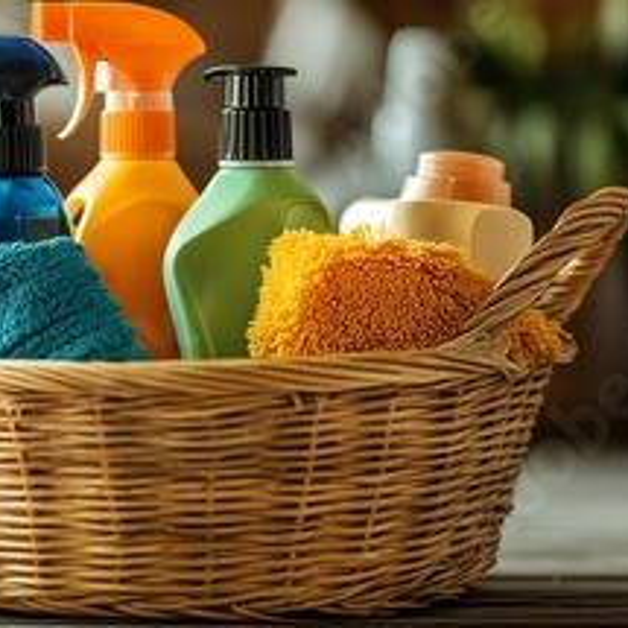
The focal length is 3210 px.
Question: How far does the cleaning product bottle at (x=238, y=214) sit from the wicker basket at (x=200, y=465), in m? Tell me briefly.
Answer: About 0.15 meters apart.

Question: Estimate the distance from the camera to the wicker basket at (x=200, y=465). Answer in m. Tell me briefly.
Answer: Looks like 1.52 meters.

Question: Give the 3D distance separating the point at (x=267, y=217) and the yellow folded towel at (x=363, y=293). Answer in m. Tell me briefly.
Answer: Looks like 0.08 meters.

Question: How far does the point at (x=94, y=445) sit from the point at (x=270, y=433), in m? Tell me briefly.
Answer: About 0.08 meters apart.

Question: depth from camera for the yellow folded towel at (x=363, y=293)
Answer in m. Tell me briefly.
Answer: Approximately 1.56 meters.

Question: How far is the cleaning product bottle at (x=238, y=214) from where the picture was taken, in m? Use a full sentence.
Answer: The camera is 1.60 meters from the cleaning product bottle at (x=238, y=214).

Question: Determine whether the point at (x=267, y=217) is located at a distance greater than 0.9 meters from the camera. (Y/N)
Answer: Y

Question: Need depth of the point at (x=270, y=433) from the camera. Answer in m. Tell me briefly.
Answer: It's 1.52 meters away.

